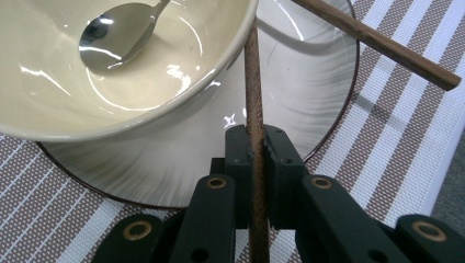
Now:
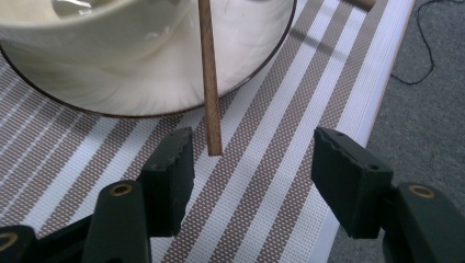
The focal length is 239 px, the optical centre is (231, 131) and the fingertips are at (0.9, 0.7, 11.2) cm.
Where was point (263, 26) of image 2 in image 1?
[313, 88]
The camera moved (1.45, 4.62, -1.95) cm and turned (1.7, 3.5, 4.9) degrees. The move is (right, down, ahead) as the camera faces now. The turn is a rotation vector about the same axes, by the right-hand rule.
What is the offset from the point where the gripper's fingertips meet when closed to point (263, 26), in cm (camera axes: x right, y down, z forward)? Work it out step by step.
Match in image 1: (313, 88)
Lens distortion: small
Without the rotation = (313, 88) rotated by (-1.7, -3.5, -4.9) degrees = (293, 90)
Disparity in y = 90 - 26 = 64 px
Pixels from centre = 90 - 131 = -41 px
Depth = (focal length × move down - pixels from centre × move ahead) / disparity = (239 × 4.62 - (-41) × (-1.95)) / 64 = (1104.18 - 79.95) / 64 = 1024.23 / 64 = 16.0 cm
Right of the camera = (x - centre x) × depth / focal length = (263 - 231) × 16.0 / 239 = 2.1 cm
Down from the camera = (y - centre y) × depth / focal length = (26 - 131) × 16.0 / 239 = -7.0 cm
From the fingertips = (right, down, depth) - fingertips = (2.1, -7.0, 16.0) - (0.9, 0.7, 11.2) = (1.2, -7.7, 4.8) cm
Would closing now pinch that exact spot? no
